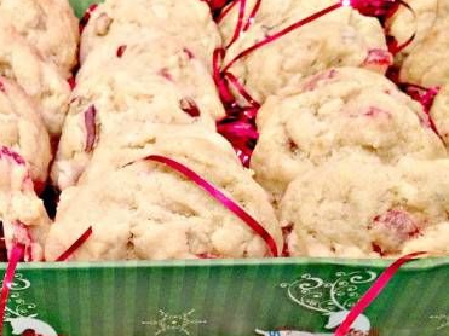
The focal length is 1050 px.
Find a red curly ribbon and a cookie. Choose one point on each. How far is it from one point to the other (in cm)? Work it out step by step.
Red curly ribbon: pixel (347, 326), depth ≈ 29.0 cm
Cookie: pixel (162, 202), depth ≈ 29.2 cm
Difference across the image ≈ 6.2 cm
Depth difference = 29.2 − 29.0 = 0.2 cm
Distance = √(difference across the image² + depth difference²) = √(6.2² + 0.2²) = 6.2 cm
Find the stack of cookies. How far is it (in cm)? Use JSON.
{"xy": [143, 123], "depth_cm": 32.5}
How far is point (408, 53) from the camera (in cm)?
39.0
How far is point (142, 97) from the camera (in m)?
0.335
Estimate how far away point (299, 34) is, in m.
0.372
